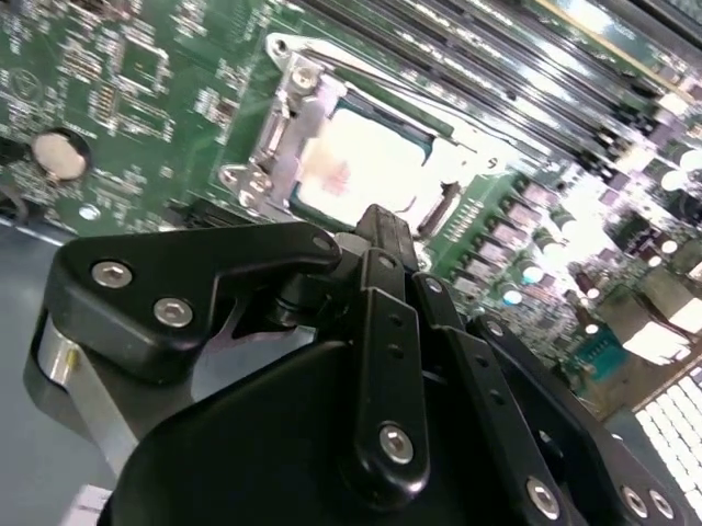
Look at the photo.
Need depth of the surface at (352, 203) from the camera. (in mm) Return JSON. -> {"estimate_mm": 181}
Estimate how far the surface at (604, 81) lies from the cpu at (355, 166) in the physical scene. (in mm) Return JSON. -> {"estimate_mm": 96}
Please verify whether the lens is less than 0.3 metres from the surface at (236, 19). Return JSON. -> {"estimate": true}
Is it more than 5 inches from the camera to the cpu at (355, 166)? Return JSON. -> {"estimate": true}
